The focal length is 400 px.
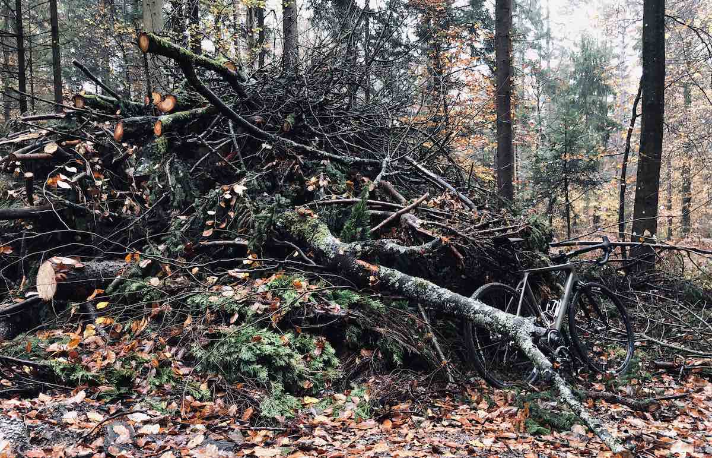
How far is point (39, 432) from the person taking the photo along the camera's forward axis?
7.54 ft

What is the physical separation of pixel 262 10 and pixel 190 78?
38.3 ft

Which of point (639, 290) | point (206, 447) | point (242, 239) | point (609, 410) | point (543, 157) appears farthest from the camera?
point (543, 157)

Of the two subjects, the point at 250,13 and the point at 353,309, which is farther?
the point at 250,13

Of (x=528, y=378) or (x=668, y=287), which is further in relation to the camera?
(x=668, y=287)

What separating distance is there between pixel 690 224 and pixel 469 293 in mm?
19186

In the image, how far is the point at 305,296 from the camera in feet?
11.9

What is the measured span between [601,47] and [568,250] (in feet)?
73.0

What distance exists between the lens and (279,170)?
17.1 ft

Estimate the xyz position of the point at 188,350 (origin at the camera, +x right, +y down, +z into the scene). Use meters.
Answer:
(-1.42, 1.03, 3.42)

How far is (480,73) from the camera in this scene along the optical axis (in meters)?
13.0

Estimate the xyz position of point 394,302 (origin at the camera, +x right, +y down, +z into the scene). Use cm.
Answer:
(38, 72, 397)

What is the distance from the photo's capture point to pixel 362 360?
3566 mm

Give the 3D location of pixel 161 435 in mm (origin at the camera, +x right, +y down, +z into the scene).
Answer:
(-1194, 1269, 2486)

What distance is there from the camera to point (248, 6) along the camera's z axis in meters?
11.7

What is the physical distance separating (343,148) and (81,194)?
352 centimetres

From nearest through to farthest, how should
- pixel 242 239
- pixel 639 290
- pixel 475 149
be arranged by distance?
pixel 242 239, pixel 639 290, pixel 475 149

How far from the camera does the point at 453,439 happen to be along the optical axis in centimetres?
270

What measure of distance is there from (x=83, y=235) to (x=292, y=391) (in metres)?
3.54

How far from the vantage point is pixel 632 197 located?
19766 mm

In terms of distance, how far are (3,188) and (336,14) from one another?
20.6 feet

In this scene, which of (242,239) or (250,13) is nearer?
(242,239)

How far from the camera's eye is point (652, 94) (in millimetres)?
7047
